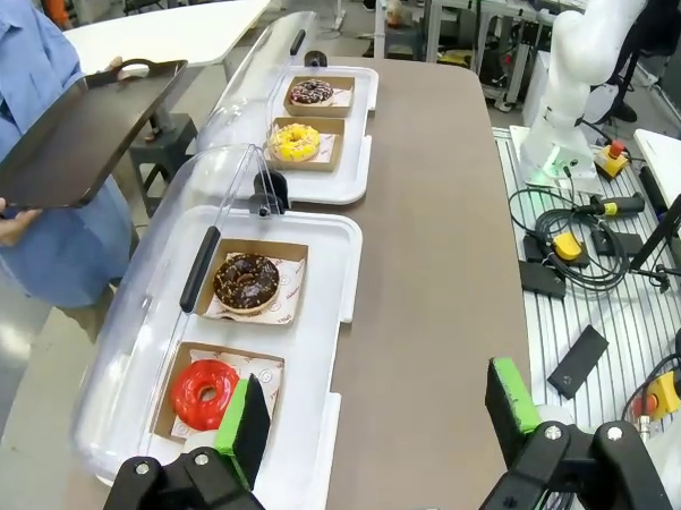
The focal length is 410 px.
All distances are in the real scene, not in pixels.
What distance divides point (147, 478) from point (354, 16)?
4044 mm

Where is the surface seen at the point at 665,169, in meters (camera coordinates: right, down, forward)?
(0.889, -0.235, 0.854)

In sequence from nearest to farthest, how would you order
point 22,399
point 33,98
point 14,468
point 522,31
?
point 33,98
point 14,468
point 22,399
point 522,31

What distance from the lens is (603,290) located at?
709mm

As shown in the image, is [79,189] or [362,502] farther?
[79,189]

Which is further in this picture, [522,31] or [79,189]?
[522,31]

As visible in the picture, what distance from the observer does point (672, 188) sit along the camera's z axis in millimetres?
806

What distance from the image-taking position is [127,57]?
1164mm

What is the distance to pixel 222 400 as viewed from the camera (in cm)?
45.3

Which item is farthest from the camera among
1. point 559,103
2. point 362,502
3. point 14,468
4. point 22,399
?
point 22,399

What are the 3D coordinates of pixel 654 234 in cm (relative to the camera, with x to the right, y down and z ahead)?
(57.3, -3.9, 59.5)

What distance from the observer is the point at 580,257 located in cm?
75.8

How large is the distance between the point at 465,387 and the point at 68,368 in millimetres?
1593

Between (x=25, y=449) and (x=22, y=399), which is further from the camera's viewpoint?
(x=22, y=399)

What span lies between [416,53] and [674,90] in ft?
8.16

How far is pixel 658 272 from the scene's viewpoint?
2.225 feet

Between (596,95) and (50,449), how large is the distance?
3.02 meters

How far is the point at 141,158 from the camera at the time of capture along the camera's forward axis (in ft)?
5.44

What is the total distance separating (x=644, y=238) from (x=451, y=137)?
0.55 meters

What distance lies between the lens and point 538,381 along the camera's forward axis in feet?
2.09

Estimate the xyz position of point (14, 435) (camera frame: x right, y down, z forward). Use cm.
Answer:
(-136.7, 75.6, 120.1)

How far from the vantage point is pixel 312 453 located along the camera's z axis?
1.448 feet

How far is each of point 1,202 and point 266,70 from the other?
0.47m
